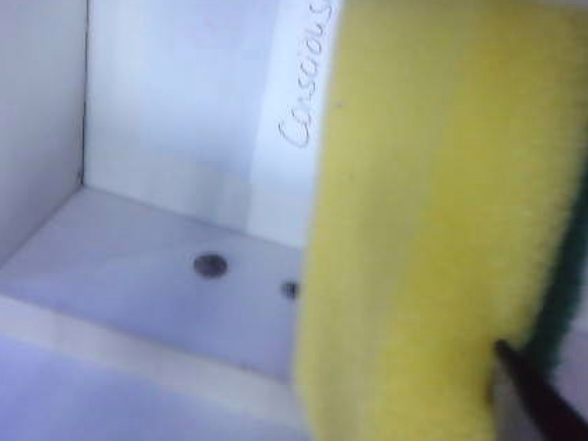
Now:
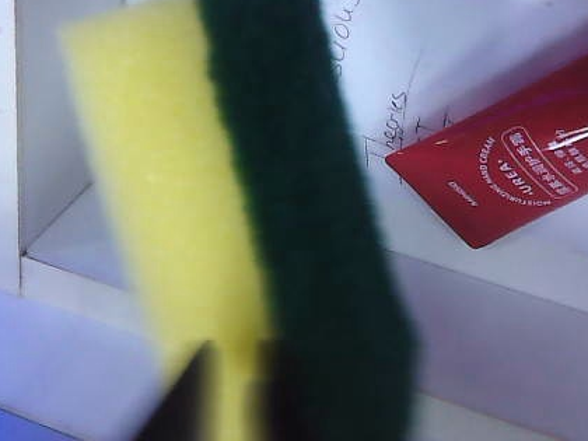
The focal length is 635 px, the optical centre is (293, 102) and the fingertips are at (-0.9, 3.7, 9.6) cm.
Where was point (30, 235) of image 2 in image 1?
out of view
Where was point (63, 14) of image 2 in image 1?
[20, 35]
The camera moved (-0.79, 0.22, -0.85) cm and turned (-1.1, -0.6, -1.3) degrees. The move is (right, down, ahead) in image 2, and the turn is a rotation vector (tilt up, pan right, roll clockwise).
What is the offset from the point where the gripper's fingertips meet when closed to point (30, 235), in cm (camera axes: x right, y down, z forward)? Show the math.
Match in image 1: out of view, so can't triangulate
Depth ≈ 23.4 cm
Right of the camera = (x − centre x) × depth / focal length = (30 − 293) × 23.4 / 635 = -9.7 cm
Down from the camera = (y − centre y) × depth / focal length = (235 − 102) × 23.4 / 635 = 4.9 cm
Offset = (right, down, depth) − fingertips = (-9.7, 4.9, 23.4) − (-0.9, 3.7, 9.6) = (-8.8, 1.2, 13.8) cm
Would the fingertips close on that exact spot? no
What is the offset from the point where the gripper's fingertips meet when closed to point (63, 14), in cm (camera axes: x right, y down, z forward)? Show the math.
Match in image 1: (20, 35)
Lens distortion: small
Without the rotation = (20, 35) rotated by (1.1, 0.6, 1.3) degrees = (29, 17)
Disparity in x = 29 − 63 = -34 px
Pixels from centre = 29 − 293 = -264 px
Depth = (focal length × move right − pixels from centre × move ahead) / disparity = (635 × (-0.79) − (-264) × (-0.85)) / (-34) = (-501.65 − 224.4) / (-34) = -726.05 / (-34) = 21.4 cm
Right of the camera = (x − centre x) × depth / focal length = (63 − 293) × 21.4 / 635 = -7.8 cm
Down from the camera = (y − centre y) × depth / focal length = (14 − 102) × 21.4 / 635 = -3.0 cm
Offset = (right, down, depth) − fingertips = (-7.8, -3.0, 21.4) − (-0.9, 3.7, 9.6) = (-6.9, -6.7, 11.8) cm
Would the fingertips close on that exact spot? no
